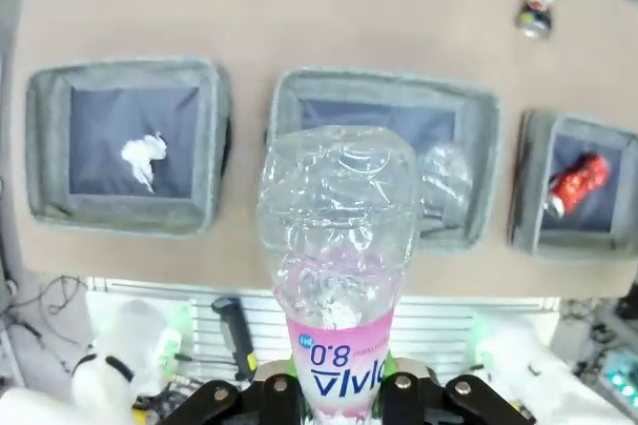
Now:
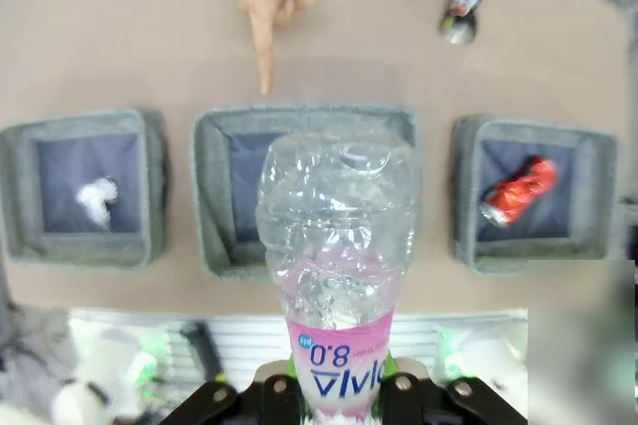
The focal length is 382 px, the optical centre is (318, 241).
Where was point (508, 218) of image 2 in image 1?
[564, 208]
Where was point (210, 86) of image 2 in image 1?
[285, 45]
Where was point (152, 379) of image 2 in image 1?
[175, 356]
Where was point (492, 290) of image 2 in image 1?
[539, 279]
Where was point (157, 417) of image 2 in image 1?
[177, 396]
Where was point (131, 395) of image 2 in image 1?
[154, 371]
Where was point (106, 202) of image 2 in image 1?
[152, 162]
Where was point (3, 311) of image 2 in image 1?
[1, 279]
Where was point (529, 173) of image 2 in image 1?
[584, 168]
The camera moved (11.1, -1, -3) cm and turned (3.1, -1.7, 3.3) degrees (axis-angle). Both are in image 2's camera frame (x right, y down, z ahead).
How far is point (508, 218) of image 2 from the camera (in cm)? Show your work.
Match in image 1: (564, 208)
Lens distortion: too large to triangulate
Depth by eye ~ 51.8 cm
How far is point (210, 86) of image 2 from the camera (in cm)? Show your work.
Match in image 1: (285, 45)
Lens distortion: too large to triangulate
Depth by eye ~ 50.5 cm
